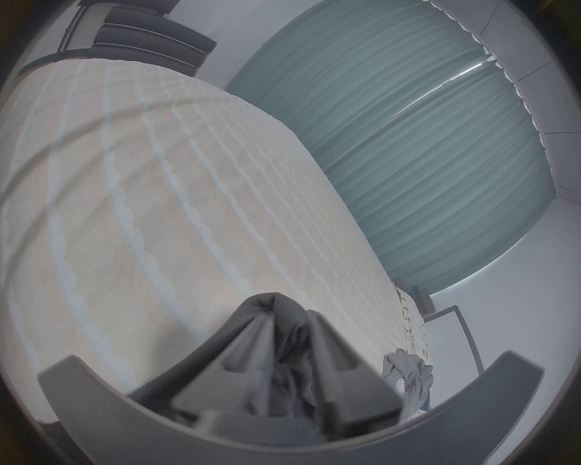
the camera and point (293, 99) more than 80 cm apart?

Yep

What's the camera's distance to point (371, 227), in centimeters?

133.1

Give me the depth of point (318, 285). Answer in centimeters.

30.8

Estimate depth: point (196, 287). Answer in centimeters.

14.2

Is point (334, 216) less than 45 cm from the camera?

Nope

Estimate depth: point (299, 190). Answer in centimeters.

49.8

